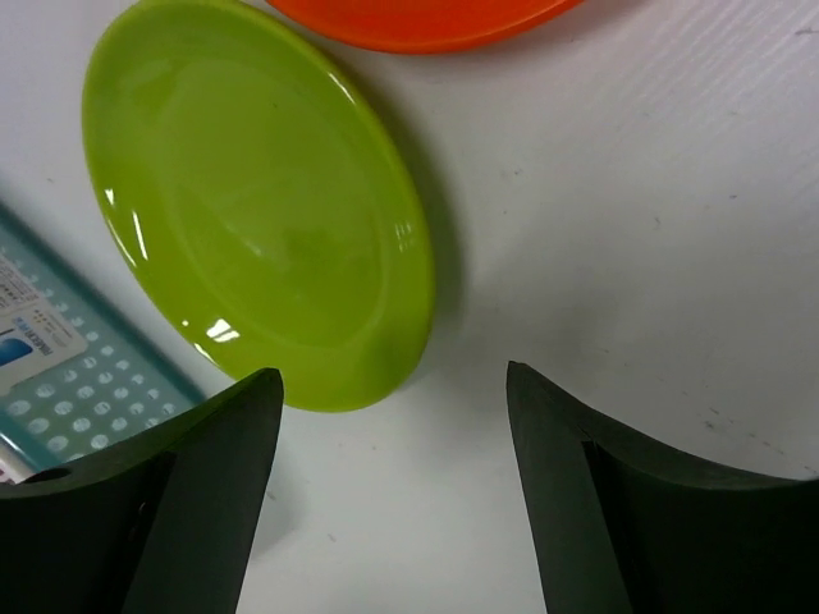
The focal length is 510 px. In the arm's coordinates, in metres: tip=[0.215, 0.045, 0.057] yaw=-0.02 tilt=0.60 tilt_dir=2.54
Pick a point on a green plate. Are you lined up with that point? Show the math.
Green plate: at (257, 197)
Going straight down, the gripper lands at: (427, 339)
Gap right in the picture ≈ -0.072 m
Gap up in the picture ≈ 0.034 m
Picture right, in the arm's axes = (cos(yaw), sin(yaw)) = (cos(-0.02), sin(-0.02)) = (1.000, -0.020)
Picture up, in the arm's axes = (-sin(yaw), cos(yaw)) = (0.020, 1.000)
Move = gap right × picture right + gap up × picture up = -0.072 × (1.000, -0.020) + 0.034 × (0.020, 1.000) = (-0.071, 0.035) m
Target = tip + move = (0.215, 0.045) + (-0.071, 0.035) = (0.144, 0.080) m
Length of the move = √((-0.071)² + 0.035²) = 0.079 m
Lined up (within 0.02 m)? 0.079 ≥ 0.02, so no
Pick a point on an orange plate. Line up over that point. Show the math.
Orange plate: at (397, 26)
Going straight down, the gripper lands at: (427, 339)
Gap right in the picture ≈ -0.007 m
Gap up in the picture ≈ 0.089 m
Picture right, in the arm's axes = (cos(yaw), sin(yaw)) = (cos(-0.02), sin(-0.02)) = (1.000, -0.020)
Picture up, in the arm's axes = (-sin(yaw), cos(yaw)) = (0.020, 1.000)
Move = gap right × picture right + gap up × picture up = -0.007 × (1.000, -0.020) + 0.089 × (0.020, 1.000) = (-0.005, 0.089) m
Target = tip + move = (0.215, 0.045) + (-0.005, 0.089) = (0.210, 0.134) m
Length of the move = √((-0.005)² + 0.089²) = 0.089 m
Lined up to begin with (within 0.02 m)? 0.089 ≥ 0.02, so no
